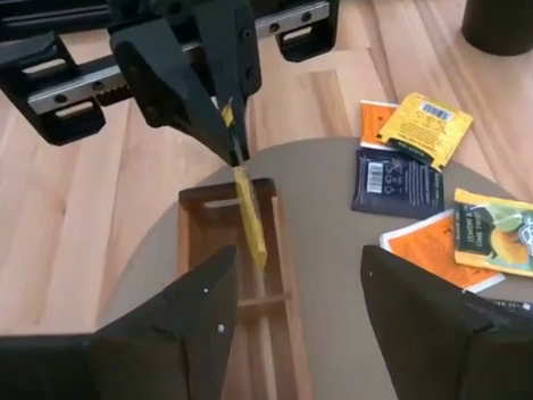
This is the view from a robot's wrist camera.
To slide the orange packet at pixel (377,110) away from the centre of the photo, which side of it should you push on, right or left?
left
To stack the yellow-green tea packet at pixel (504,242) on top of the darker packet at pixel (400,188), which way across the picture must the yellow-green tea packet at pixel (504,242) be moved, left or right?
left
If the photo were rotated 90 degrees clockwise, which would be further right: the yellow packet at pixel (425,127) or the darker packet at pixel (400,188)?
the yellow packet
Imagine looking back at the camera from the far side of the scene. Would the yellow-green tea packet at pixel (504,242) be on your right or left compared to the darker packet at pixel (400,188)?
left
